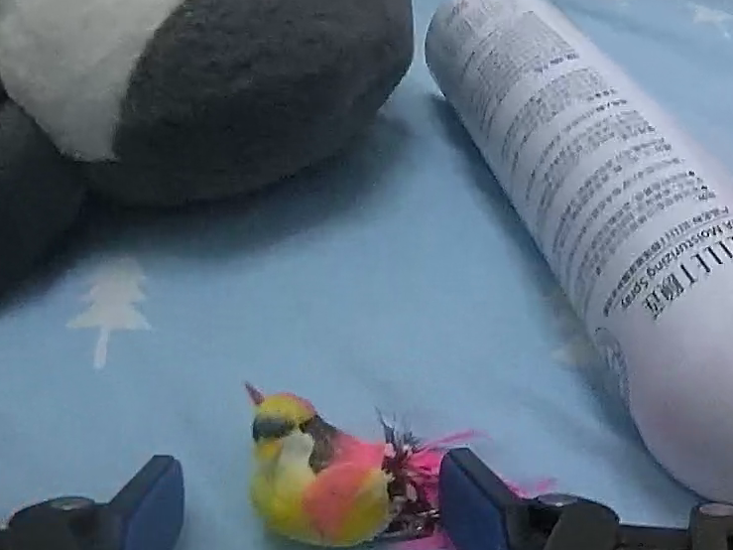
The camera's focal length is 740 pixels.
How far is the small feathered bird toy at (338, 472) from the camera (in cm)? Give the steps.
Actual size: about 2.5 cm
Opposite edges: (320, 545), (348, 433)
Apparent size = sqrt((348 - 320)^2 + (545 - 433)^2) = 115 px
Distance from the camera = focal length * actual size / apparent size = 740 * 2.5 / 115 = 16.1 cm
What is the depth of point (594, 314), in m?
0.171
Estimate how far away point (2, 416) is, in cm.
19.3
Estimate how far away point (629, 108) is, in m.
0.185
